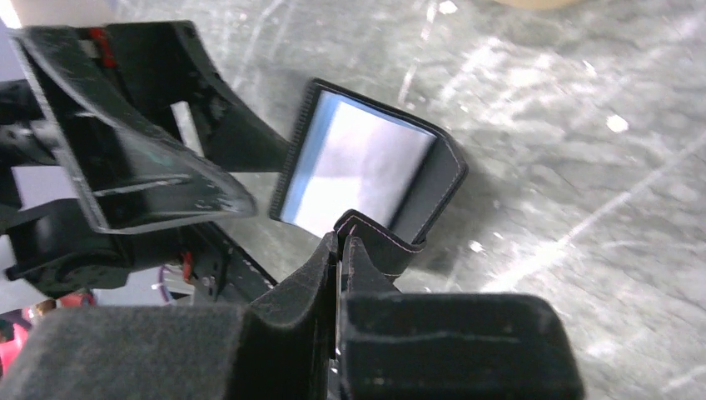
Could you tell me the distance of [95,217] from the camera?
18.7cm

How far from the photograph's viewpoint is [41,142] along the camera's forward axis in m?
0.21

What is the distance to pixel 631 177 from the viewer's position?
0.546 feet

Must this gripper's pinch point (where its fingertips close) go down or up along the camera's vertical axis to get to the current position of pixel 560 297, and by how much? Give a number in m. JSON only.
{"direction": "down", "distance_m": 0.034}

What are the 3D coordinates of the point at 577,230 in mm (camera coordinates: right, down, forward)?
(111, 16, 182)

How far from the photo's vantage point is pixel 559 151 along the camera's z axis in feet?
0.60

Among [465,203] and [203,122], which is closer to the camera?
[465,203]

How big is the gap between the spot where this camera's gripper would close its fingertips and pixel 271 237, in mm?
206

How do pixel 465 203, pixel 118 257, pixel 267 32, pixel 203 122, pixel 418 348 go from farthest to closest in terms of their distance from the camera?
1. pixel 118 257
2. pixel 267 32
3. pixel 203 122
4. pixel 465 203
5. pixel 418 348

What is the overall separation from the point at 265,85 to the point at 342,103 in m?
0.15

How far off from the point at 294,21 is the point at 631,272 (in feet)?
0.93

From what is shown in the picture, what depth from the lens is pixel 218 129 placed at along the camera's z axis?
242 mm

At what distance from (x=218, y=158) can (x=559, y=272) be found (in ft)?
0.74

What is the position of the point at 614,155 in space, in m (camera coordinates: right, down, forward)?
(0.121, -0.020, 0.170)

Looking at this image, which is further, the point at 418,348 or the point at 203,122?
the point at 203,122

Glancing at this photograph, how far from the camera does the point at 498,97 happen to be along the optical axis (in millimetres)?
200

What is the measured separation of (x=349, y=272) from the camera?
98 mm

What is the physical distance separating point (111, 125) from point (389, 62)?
0.539ft

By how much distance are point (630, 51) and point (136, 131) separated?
0.758 ft

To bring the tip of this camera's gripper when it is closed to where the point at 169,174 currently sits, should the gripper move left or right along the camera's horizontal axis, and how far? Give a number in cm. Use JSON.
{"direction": "left", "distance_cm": 9.1}

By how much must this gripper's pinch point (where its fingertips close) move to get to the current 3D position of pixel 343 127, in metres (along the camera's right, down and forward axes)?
(-0.003, -0.058, 0.053)

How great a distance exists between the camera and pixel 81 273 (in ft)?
1.08

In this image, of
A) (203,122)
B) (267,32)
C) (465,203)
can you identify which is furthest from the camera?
(267,32)

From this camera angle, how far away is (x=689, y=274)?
15.7 cm

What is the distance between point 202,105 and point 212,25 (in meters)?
0.18

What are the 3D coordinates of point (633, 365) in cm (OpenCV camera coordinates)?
(13.3, 8.1, 17.4)

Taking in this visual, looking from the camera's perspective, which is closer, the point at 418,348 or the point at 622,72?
the point at 418,348
